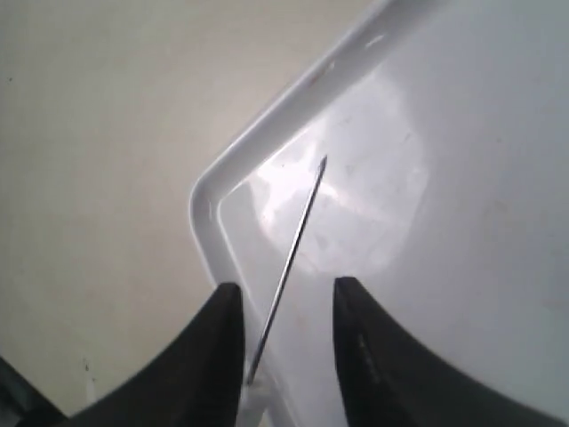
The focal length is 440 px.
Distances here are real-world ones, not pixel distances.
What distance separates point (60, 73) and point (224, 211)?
0.25 meters

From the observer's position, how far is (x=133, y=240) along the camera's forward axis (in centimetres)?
33.9

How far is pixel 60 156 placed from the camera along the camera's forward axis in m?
0.42

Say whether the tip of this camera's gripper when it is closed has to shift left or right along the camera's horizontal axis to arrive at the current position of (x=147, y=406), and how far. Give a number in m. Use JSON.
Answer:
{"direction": "left", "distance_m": 0.021}

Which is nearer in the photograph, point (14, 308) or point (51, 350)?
point (51, 350)

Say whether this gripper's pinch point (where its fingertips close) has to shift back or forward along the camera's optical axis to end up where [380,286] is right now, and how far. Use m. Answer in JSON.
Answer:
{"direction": "forward", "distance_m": 0.075}

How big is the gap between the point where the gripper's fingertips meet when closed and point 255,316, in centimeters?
13.6

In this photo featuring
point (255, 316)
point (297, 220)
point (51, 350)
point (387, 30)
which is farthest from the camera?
point (51, 350)

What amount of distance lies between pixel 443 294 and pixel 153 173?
0.22m

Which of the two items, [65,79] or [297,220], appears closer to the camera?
[297,220]

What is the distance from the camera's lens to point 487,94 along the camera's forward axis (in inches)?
6.35

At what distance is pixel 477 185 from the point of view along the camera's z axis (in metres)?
0.17

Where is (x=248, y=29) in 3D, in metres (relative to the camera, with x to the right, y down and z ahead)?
(-0.019, -0.091, 0.243)

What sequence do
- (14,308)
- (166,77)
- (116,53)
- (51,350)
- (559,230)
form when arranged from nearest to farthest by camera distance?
(559,230)
(166,77)
(116,53)
(51,350)
(14,308)

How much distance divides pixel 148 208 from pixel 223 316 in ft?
0.80

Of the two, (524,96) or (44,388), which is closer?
(524,96)

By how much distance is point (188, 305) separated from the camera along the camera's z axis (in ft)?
0.97

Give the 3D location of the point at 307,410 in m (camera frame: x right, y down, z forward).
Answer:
(0.012, 0.112, 0.231)

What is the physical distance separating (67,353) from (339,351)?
0.42 metres

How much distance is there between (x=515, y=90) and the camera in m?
0.15

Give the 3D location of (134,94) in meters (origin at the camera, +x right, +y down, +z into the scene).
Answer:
(-0.109, -0.074, 0.325)

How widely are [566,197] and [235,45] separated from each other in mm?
181

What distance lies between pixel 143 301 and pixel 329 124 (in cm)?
21.4

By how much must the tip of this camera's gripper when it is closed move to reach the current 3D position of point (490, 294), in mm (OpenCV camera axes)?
(75, 3, 44)

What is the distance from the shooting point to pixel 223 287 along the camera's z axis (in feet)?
0.37

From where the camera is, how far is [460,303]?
0.17 meters

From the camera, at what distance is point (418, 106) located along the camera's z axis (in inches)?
7.03
